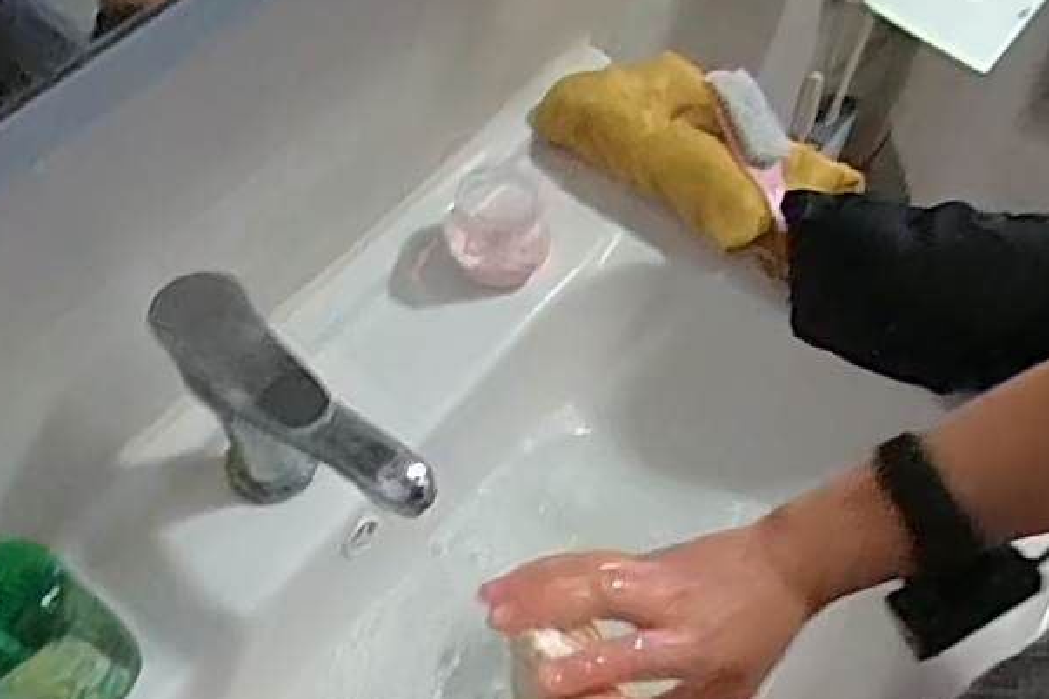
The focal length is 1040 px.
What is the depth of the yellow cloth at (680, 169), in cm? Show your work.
Opposite edges: (529, 113), (786, 269)
True size ≈ 21.0 cm
Size in pixels = sqrt((786 - 529)^2 + (269 - 113)^2) = 301 px
Distance from the camera = focal length * true size / size in pixels = 1040 * 21.0 / 301 = 72.6 cm
